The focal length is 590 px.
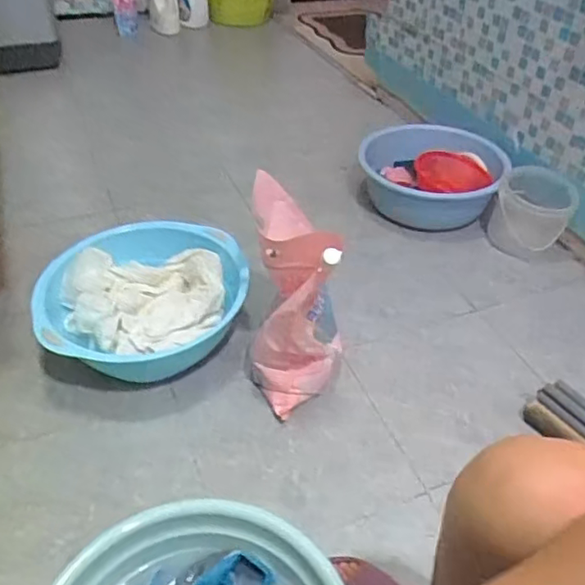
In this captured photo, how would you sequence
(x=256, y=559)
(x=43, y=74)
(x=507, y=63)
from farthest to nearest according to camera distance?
(x=43, y=74) → (x=507, y=63) → (x=256, y=559)

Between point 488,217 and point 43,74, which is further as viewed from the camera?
point 43,74

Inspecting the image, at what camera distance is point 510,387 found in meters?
1.031

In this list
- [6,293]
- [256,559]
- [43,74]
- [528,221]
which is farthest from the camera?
[43,74]

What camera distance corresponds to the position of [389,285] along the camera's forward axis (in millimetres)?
1248

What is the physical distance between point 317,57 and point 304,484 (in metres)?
1.967

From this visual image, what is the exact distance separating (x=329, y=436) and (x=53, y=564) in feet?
1.407

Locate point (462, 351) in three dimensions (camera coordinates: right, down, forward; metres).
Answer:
(0.322, 0.111, 1.116)

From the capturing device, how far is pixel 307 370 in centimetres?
95.9

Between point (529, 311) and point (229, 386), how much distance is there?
0.627 metres

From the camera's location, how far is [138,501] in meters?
0.844

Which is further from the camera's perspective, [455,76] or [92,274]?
[455,76]

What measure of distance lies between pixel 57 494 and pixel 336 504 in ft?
1.325

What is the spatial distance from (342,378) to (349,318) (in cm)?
13.6

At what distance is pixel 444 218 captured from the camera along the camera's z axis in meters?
1.353

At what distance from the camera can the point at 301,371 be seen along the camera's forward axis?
95.7 cm

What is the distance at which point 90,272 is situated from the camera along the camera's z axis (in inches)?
41.30

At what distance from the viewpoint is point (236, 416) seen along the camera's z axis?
3.176ft

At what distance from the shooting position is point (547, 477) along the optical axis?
35.1cm

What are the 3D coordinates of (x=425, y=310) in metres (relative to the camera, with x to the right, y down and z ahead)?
(0.269, 0.036, 1.192)

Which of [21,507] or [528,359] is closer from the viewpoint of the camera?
[21,507]

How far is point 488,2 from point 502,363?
0.931m

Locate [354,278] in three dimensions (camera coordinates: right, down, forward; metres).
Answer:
(0.130, -0.028, 1.236)
